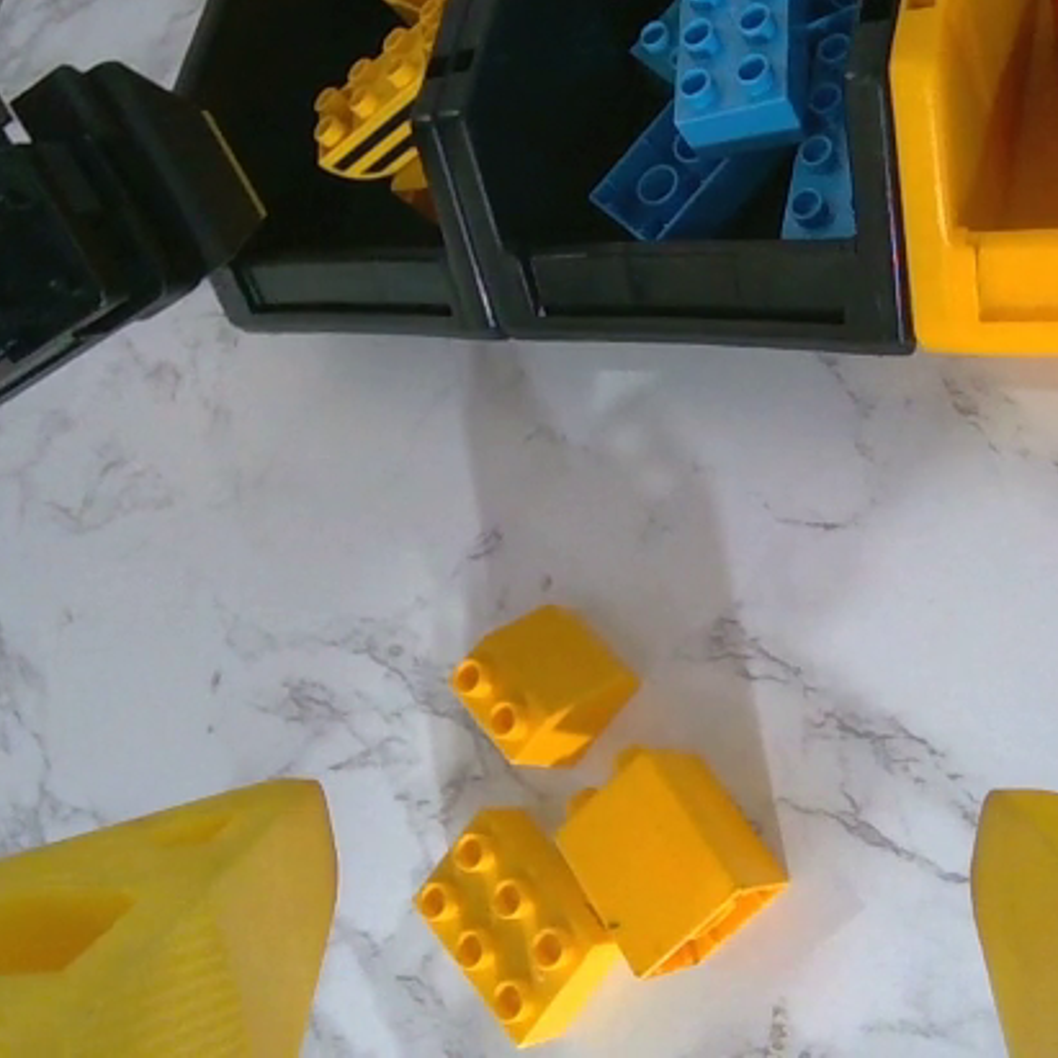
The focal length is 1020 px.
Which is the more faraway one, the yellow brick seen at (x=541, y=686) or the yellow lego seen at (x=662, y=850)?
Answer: I'd go with the yellow brick.
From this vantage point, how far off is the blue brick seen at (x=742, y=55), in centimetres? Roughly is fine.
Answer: Looks like 27 cm.
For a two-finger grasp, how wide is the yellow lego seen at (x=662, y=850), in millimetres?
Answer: Something like 40 mm.
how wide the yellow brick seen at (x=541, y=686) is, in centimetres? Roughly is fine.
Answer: Around 4 cm, I'd say.
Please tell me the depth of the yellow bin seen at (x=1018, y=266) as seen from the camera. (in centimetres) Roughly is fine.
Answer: 22 cm or so.
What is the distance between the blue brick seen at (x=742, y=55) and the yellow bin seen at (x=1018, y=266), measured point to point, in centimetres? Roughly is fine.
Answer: Roughly 10 cm.
